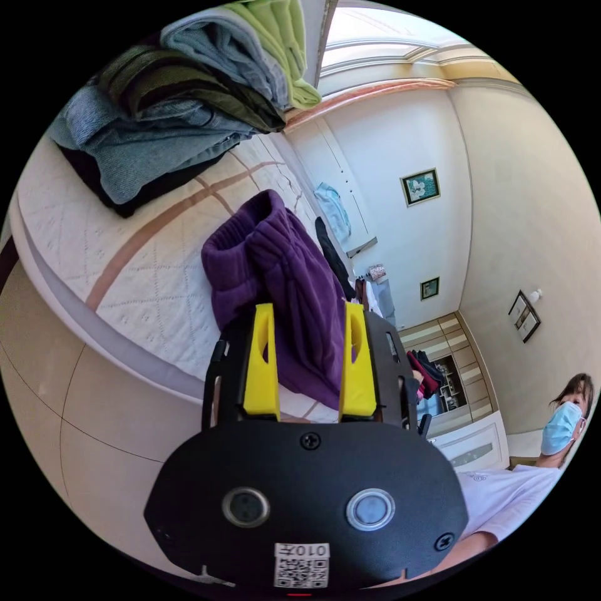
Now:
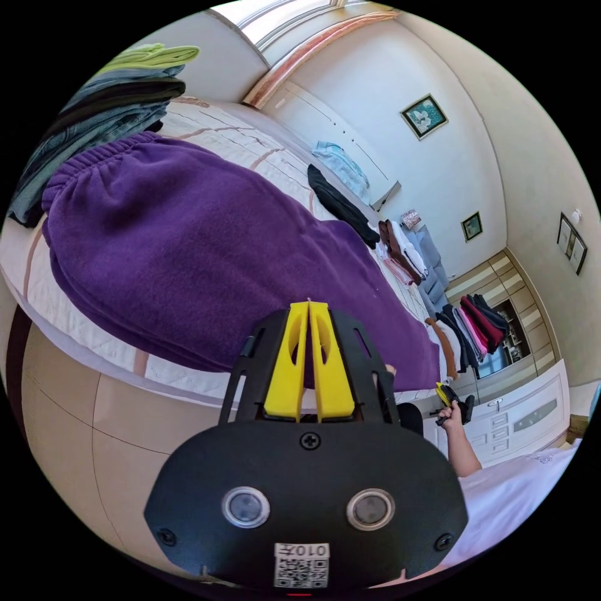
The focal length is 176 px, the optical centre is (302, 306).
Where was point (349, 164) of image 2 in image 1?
[341, 213]
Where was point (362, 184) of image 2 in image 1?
[345, 233]
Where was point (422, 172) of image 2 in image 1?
[399, 234]
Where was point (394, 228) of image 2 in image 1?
[366, 287]
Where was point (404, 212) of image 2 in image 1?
[372, 264]
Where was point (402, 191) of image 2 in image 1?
[377, 246]
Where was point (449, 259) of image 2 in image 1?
[401, 312]
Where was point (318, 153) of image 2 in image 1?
[319, 195]
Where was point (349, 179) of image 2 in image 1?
[336, 226]
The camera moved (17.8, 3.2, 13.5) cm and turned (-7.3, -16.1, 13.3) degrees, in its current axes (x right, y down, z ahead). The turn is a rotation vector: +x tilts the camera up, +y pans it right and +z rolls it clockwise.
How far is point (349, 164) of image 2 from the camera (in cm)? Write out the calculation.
In image 1: (341, 213)
Lens distortion: too large to triangulate
Estimated depth ≈ 170.9 cm
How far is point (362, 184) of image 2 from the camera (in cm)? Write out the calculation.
In image 1: (345, 233)
Lens distortion: too large to triangulate
Estimated depth ≈ 187.5 cm
